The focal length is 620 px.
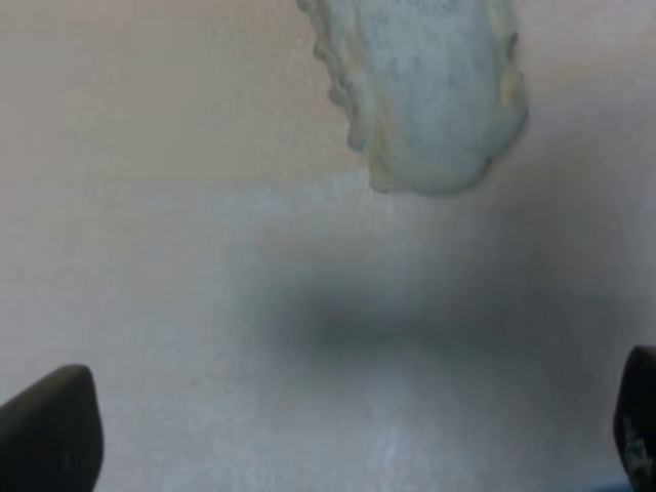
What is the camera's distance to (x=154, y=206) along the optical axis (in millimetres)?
206

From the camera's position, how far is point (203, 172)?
0.670 feet

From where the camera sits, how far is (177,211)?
0.674ft

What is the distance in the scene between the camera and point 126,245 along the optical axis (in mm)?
207
